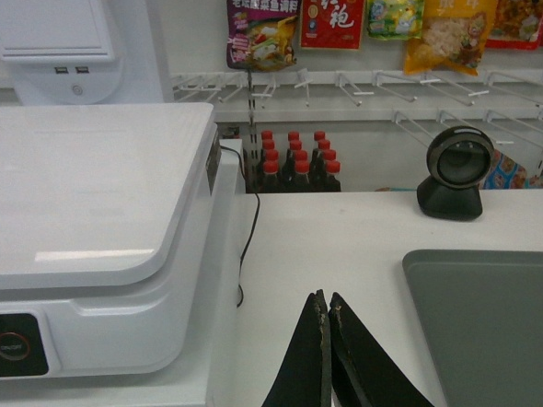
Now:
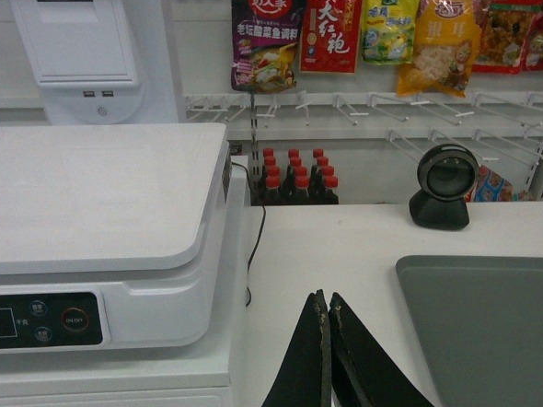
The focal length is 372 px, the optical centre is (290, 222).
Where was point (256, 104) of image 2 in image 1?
[253, 83]
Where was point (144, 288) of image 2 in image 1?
[99, 307]
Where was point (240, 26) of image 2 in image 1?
out of view
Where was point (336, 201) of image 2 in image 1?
[338, 187]
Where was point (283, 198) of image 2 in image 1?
[283, 184]
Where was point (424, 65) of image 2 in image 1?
[434, 40]
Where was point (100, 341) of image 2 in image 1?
[46, 370]
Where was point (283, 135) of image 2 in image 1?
[282, 117]
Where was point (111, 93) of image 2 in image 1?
[86, 69]
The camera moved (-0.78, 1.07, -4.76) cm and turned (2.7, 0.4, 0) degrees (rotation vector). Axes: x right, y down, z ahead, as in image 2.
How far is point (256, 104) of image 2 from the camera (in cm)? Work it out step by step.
In image 1: (253, 83)
Lens distortion: small
Without the rotation = (253, 83) rotated by (-2.7, -0.4, 0) degrees = (251, 103)
Shift in x = 251 - 256 = -5 px, too small to triangulate
Depth ≈ 102.3 cm
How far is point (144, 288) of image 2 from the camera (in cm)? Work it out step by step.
In image 1: (99, 307)
Lens distortion: small
Without the rotation = (99, 307) rotated by (-2.7, -0.4, 0) degrees = (93, 326)
Shift in x = 93 - 144 = -51 px
Pixels from centre = 93 - 290 = -197 px
Depth = (focal length * move right - pixels from centre * move ahead) / shift = (372 * (-0.78) - (-197) * (-4.76)) / (-51) = (-290.16 - 937.72) / (-51) = -1227.88 / (-51) = 24.1 cm
